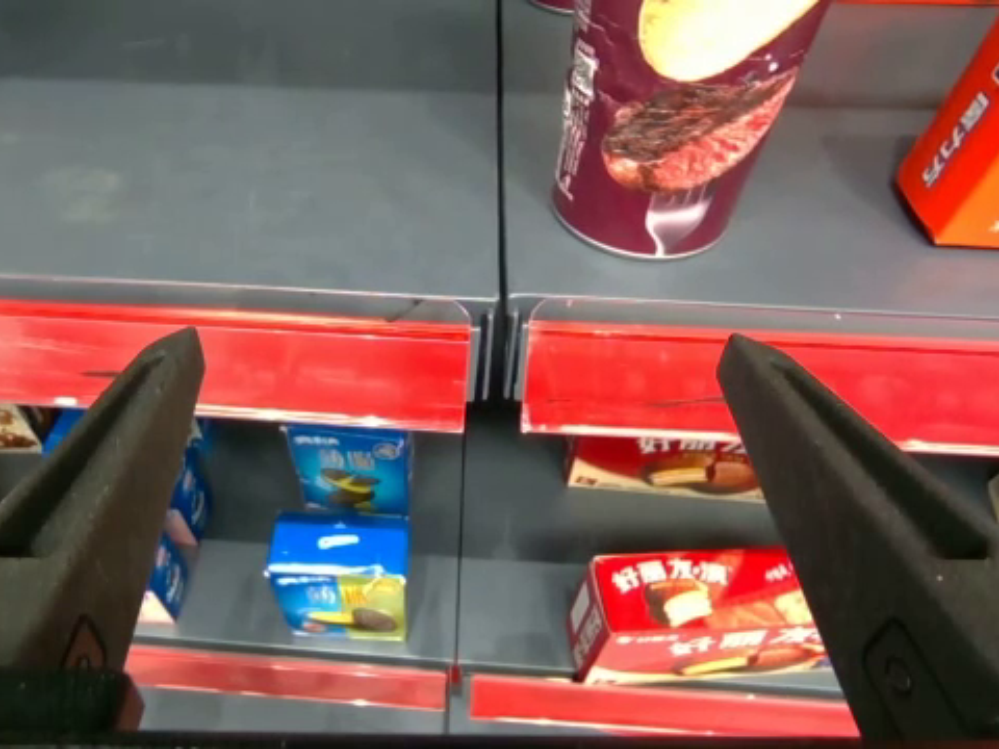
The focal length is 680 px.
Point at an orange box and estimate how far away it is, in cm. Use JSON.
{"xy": [991, 179], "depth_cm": 21.5}
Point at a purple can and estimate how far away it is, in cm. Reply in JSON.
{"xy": [685, 63], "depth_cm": 18.6}
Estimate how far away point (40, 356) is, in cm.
24.5
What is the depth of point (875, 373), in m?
0.217
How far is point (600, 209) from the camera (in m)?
0.231
